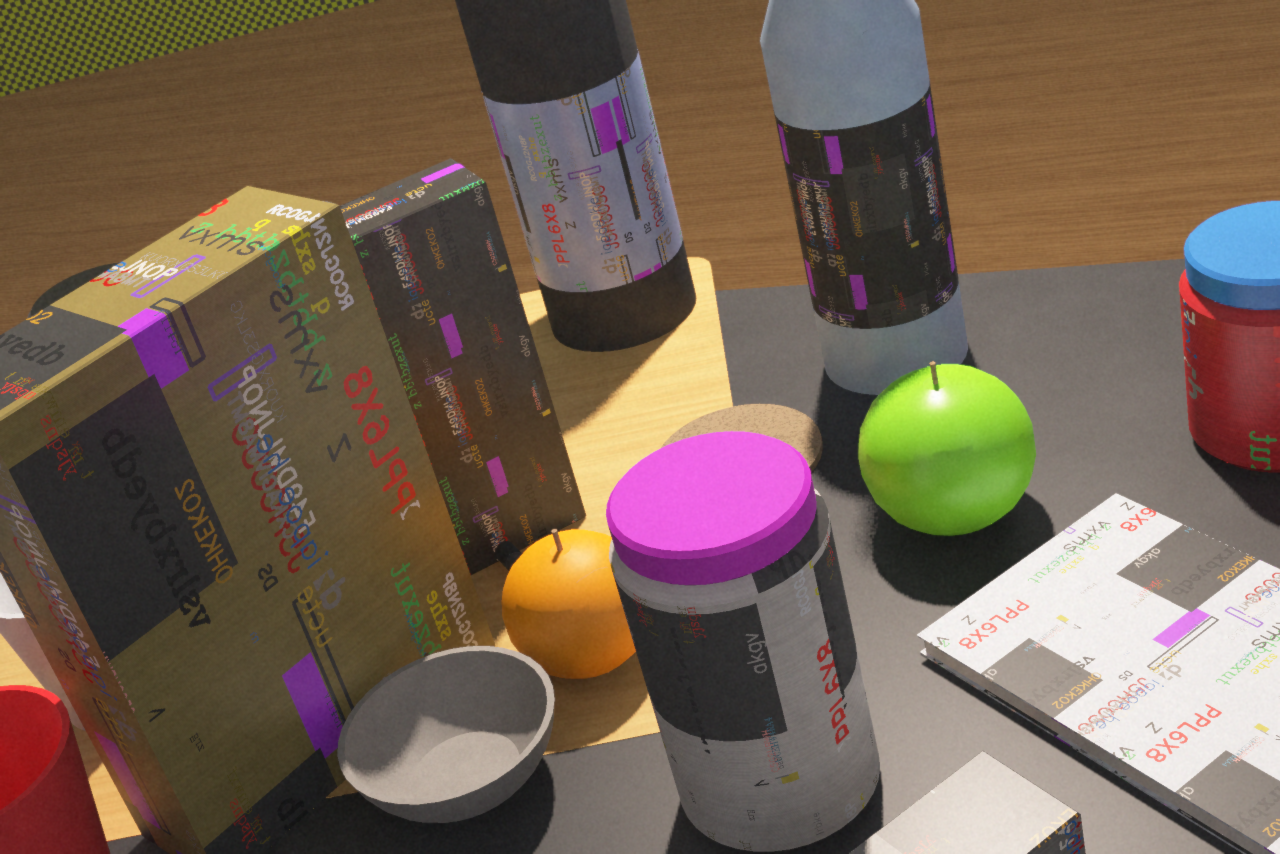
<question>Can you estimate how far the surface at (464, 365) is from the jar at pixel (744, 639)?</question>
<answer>0.255 meters</answer>
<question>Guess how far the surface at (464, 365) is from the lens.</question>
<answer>0.797 meters</answer>
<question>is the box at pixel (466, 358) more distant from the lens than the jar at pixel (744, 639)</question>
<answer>yes</answer>
